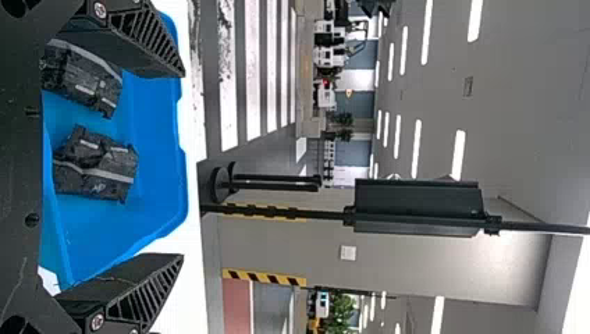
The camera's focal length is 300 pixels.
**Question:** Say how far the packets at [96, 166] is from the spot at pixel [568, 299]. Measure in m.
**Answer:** 2.90 metres

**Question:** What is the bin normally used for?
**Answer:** It is normally used for holding or carrying items.

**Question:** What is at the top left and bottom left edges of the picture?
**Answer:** Black ribbed gripper fingers.

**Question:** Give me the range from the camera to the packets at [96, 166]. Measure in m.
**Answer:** 0.36 metres

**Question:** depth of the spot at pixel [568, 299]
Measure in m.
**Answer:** 2.08 metres

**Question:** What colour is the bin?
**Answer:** The bin is blue.

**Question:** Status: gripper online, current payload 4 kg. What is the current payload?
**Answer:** 4 kg.

